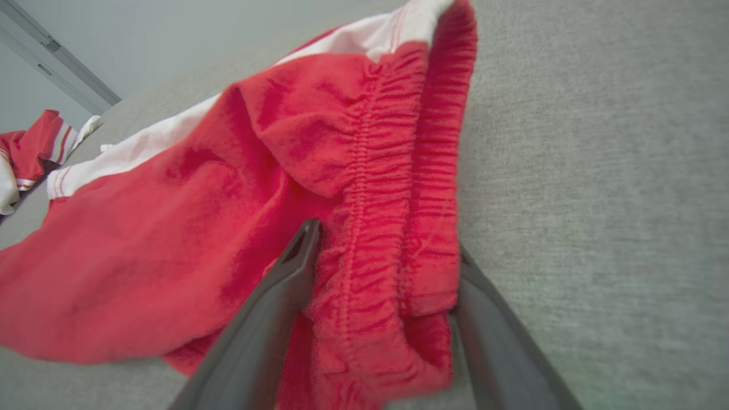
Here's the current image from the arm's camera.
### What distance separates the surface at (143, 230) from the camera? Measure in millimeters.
112 millimeters

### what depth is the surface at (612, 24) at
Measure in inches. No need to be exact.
5 inches

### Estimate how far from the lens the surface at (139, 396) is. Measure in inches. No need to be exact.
4 inches

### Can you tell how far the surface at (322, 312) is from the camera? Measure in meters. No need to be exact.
0.08 meters

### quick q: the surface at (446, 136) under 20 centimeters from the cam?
yes

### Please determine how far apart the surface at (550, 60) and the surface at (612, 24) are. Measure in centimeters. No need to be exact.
4 centimeters

